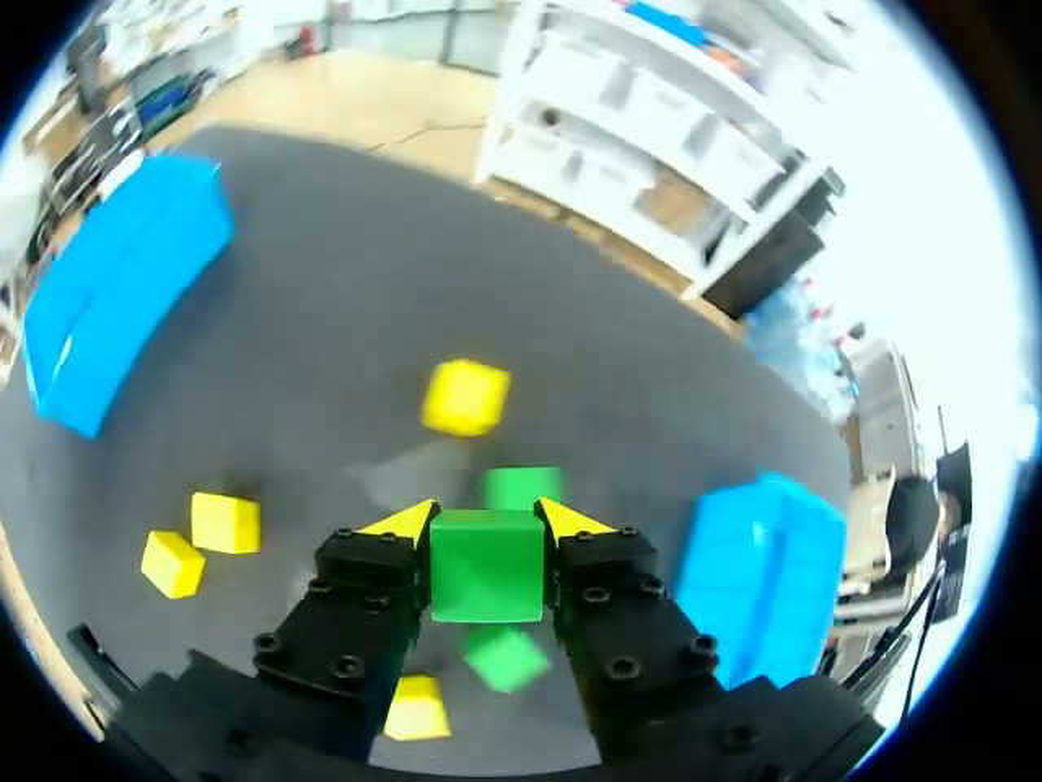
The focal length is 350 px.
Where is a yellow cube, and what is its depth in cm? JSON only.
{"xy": [464, 399], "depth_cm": 17.9}
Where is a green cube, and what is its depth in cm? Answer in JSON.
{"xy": [485, 553], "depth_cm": 8.9}
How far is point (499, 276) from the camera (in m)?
0.25
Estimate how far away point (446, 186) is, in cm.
28.4
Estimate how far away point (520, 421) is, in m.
0.21
